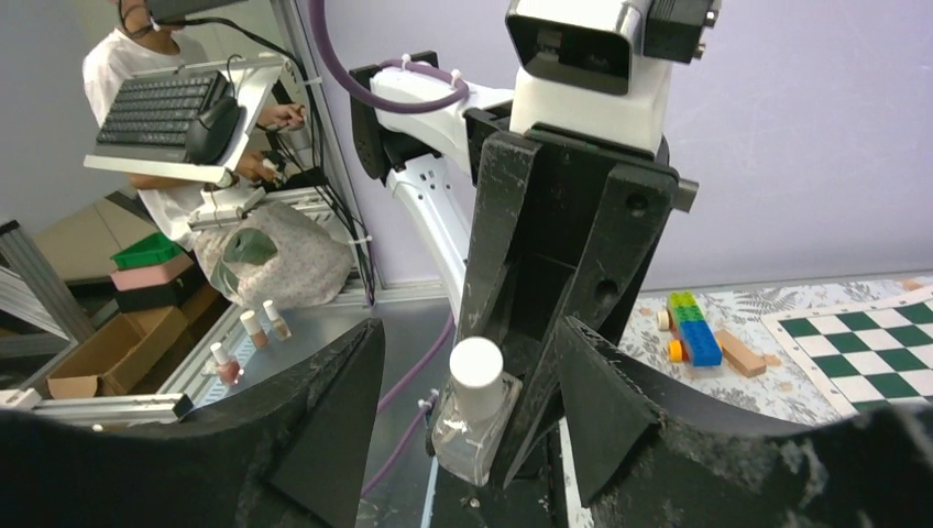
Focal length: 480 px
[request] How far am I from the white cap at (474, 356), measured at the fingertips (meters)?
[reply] 0.014
